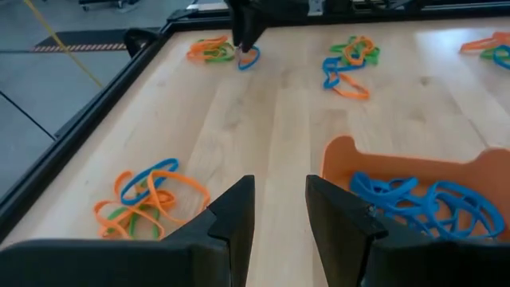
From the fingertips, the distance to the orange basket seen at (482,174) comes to twenty-one centimetres.
